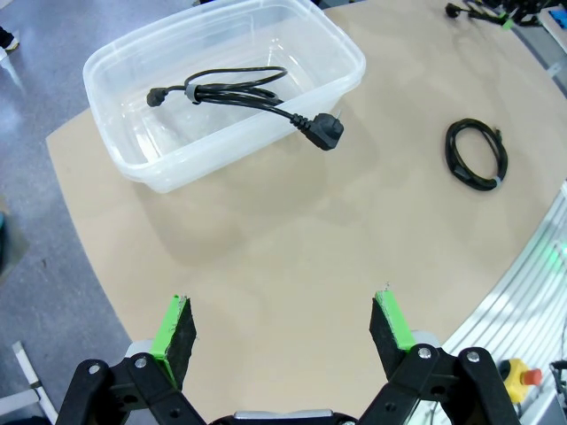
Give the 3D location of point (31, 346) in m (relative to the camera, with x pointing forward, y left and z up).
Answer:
(1.032, 1.118, -0.572)

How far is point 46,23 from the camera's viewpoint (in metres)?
1.51

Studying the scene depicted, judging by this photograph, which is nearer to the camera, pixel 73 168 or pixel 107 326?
pixel 73 168

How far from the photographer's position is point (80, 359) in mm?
1065

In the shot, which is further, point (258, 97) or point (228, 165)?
point (228, 165)

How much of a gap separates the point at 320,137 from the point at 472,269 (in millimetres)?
323

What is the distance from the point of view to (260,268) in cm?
39.8

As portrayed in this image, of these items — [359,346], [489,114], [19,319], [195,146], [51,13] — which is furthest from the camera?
[51,13]

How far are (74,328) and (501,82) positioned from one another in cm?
167.0

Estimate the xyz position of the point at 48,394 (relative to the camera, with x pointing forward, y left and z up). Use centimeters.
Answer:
(98.6, 103.3, -77.8)

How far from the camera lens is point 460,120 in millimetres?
497

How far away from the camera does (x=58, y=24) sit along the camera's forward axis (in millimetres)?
1517

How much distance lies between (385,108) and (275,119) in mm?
241

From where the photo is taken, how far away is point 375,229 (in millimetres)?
433

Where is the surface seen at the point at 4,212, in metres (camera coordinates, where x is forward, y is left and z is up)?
(1.168, 1.381, 0.030)

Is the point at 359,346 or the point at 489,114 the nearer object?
the point at 359,346

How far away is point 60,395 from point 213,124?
137.1 cm

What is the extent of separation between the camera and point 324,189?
43.9cm

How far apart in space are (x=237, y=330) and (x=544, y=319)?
76.7cm

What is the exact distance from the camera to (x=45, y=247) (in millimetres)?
1163

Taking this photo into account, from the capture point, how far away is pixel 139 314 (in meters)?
0.36

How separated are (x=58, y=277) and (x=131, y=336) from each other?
3.665 feet

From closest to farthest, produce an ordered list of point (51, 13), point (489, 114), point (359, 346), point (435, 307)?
point (359, 346)
point (435, 307)
point (489, 114)
point (51, 13)
